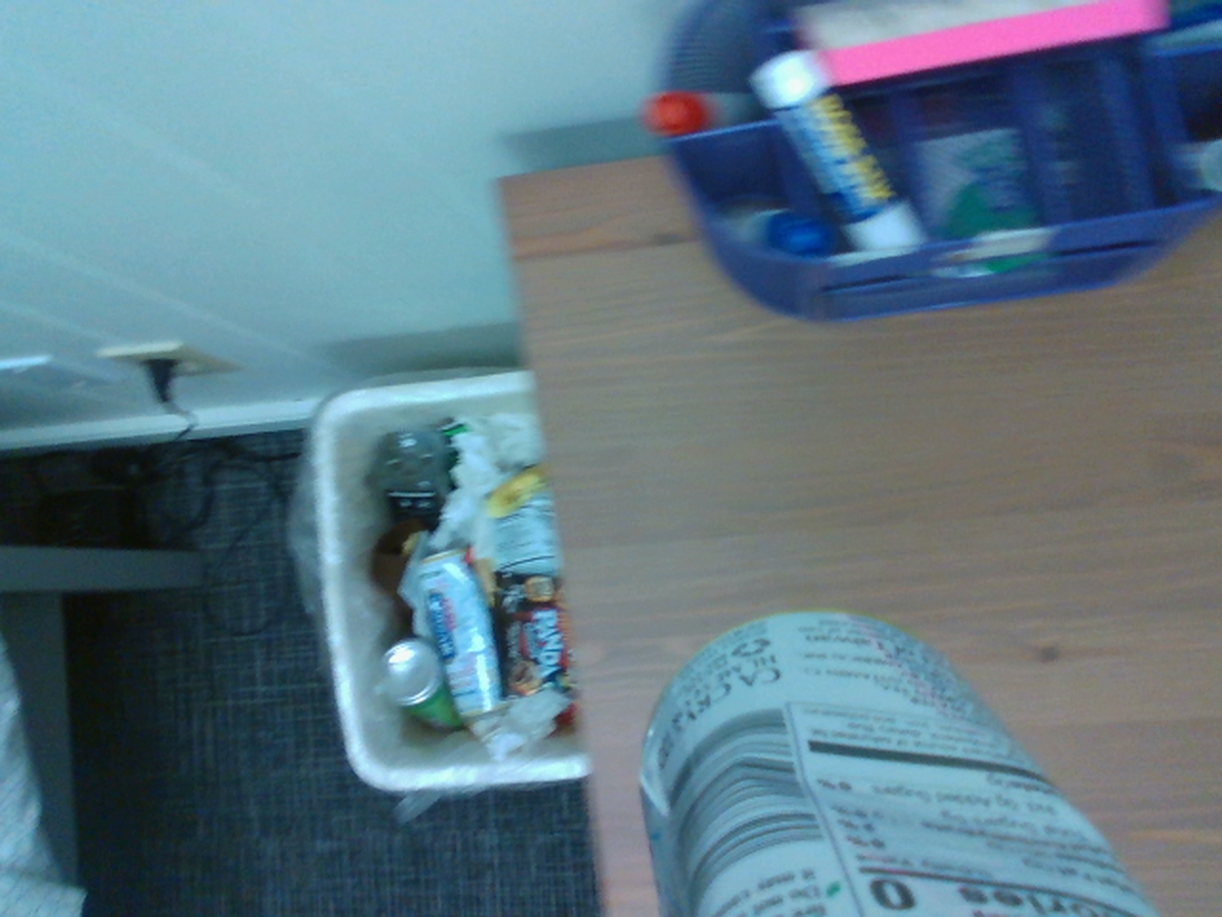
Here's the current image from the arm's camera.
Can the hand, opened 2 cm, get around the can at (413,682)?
no

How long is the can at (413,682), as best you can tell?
8.1 cm

